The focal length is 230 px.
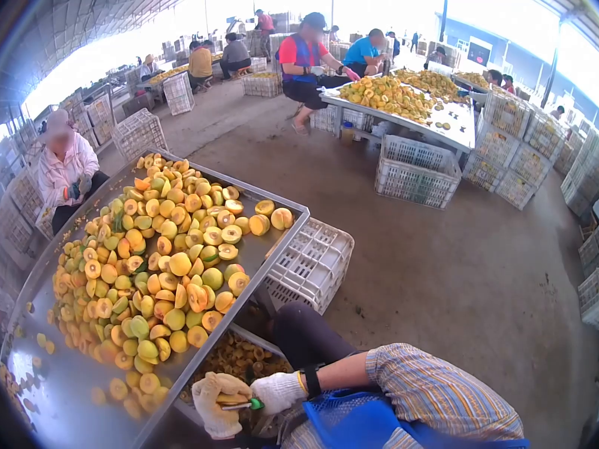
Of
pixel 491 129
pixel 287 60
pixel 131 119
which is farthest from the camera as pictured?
pixel 287 60

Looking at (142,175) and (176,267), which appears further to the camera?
(142,175)

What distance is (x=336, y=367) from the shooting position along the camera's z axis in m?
0.35

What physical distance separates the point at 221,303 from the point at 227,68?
4.37 m

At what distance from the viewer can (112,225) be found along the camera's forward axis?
0.63 m

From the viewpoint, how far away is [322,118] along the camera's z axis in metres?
1.91

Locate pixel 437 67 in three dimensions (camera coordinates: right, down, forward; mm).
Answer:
(2760, -3229, 3217)

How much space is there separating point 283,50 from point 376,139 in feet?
3.79

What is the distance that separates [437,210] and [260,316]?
49.13 inches

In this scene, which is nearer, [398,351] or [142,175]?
[398,351]

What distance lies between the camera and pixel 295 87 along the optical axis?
1748 mm

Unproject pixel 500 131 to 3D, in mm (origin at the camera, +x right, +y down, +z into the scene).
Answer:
(1427, -672, 1068)

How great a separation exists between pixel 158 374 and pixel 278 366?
14.75 inches

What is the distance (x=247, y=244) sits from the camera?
71.3 centimetres

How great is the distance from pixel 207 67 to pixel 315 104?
94.75 inches

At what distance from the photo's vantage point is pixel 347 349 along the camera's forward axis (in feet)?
1.56

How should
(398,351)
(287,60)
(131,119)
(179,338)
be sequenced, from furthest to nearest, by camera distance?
1. (287,60)
2. (131,119)
3. (179,338)
4. (398,351)

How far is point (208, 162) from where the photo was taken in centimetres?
168.4

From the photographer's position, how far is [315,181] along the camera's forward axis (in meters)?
1.54

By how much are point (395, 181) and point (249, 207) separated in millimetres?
932

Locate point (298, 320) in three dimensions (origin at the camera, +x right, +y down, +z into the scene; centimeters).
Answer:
(-0.4, 21.9, 49.0)

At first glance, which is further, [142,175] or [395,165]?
[395,165]

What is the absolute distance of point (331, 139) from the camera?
1878 millimetres
